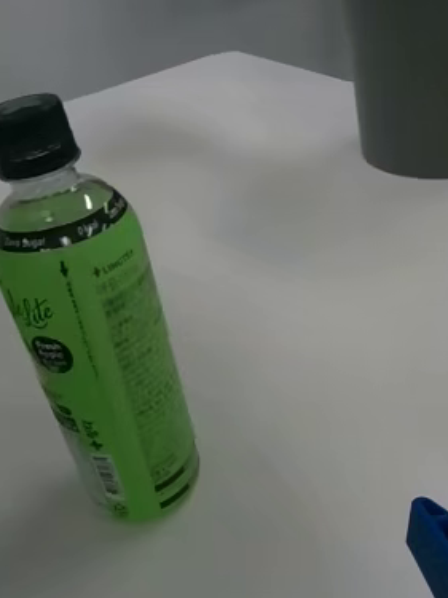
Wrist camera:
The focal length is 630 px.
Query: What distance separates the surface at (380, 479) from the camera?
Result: Estimated at 31.9cm.
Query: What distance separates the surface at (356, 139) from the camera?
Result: Estimated at 68.9cm.
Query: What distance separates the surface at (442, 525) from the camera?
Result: Estimated at 13.1cm.
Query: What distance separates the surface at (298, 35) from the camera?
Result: Estimated at 216.6cm.
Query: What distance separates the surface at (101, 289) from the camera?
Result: Estimated at 23.9cm.
